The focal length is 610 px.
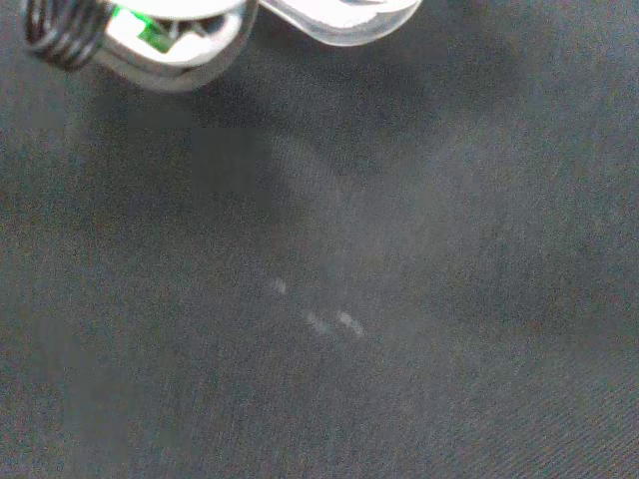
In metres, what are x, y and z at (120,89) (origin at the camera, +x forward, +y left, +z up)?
(0.122, 0.040, 0.030)

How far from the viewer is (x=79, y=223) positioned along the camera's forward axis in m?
0.109

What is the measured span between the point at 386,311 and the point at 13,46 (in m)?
0.089

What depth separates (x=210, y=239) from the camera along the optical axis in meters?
0.114

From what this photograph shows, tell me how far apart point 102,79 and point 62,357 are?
56 millimetres

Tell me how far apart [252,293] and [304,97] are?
0.047 m

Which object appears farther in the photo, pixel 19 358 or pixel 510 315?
pixel 510 315

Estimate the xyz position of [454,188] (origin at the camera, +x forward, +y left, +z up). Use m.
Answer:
(0.132, -0.029, 0.011)

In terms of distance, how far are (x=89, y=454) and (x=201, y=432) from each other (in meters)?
0.017

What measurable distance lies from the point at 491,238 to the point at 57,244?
85 millimetres

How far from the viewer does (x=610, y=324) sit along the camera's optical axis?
0.418 ft

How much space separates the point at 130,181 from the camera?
115 millimetres

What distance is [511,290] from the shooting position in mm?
125

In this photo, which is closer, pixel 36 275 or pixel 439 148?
pixel 36 275

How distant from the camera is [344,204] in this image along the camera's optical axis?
124 millimetres

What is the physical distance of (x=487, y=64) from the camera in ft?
0.493

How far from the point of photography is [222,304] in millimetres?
109

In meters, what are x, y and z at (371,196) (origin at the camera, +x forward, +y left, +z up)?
(0.126, -0.010, 0.009)

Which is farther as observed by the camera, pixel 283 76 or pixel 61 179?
pixel 283 76

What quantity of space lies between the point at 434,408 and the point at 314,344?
0.025 meters

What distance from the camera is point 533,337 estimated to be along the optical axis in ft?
0.399
